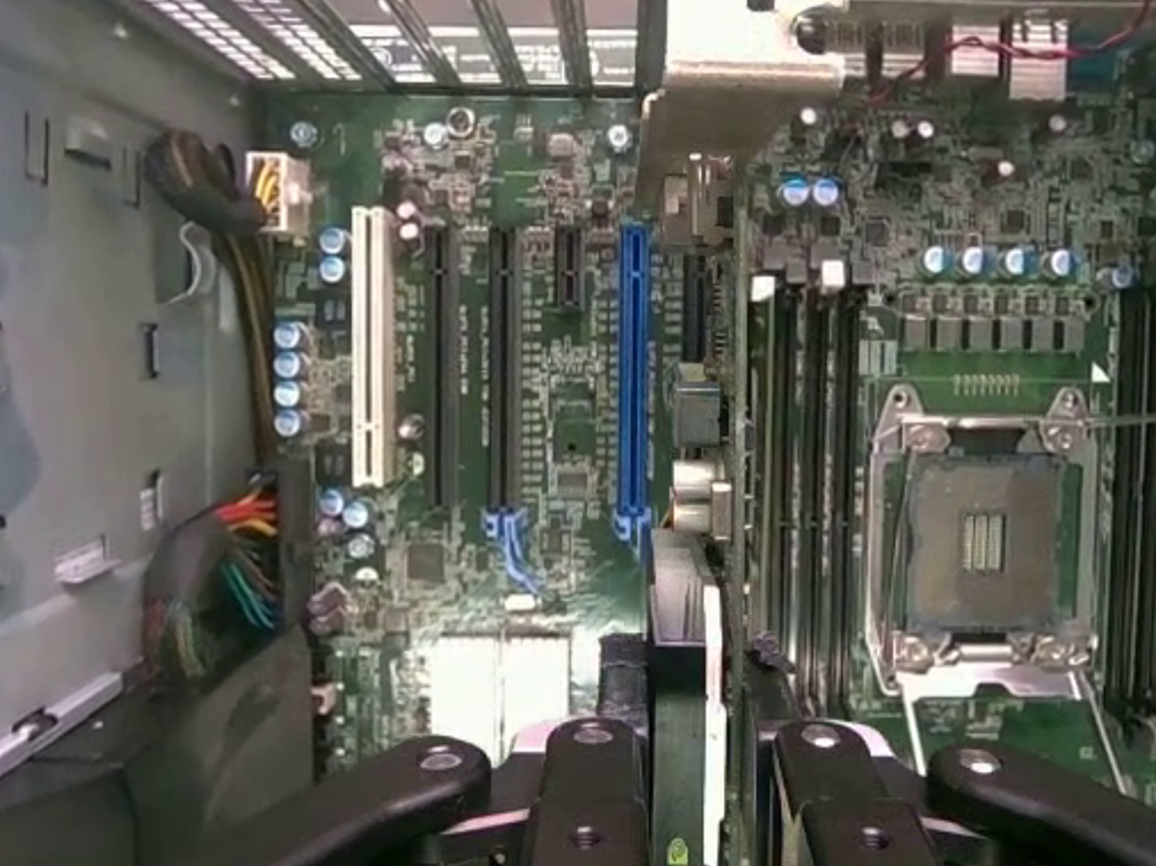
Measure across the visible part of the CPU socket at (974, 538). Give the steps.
True span ≈ 7.7 cm
Endpoints: (867, 538), (1095, 538)
Span in the image = 1095 - 867 = 228 px
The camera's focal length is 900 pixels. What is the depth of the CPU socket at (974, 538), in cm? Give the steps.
Distance from the camera = focal length × true span / span in the image = 900 × 7.7 / 228 = 30.4 cm
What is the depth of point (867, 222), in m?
0.290
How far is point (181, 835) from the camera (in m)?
0.194
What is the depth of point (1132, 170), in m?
0.292
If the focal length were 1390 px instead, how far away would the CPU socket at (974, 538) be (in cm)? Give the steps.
Distance from the camera = focal length × true span / span in the image = 1390 × 7.7 / 228 = 46.9 cm
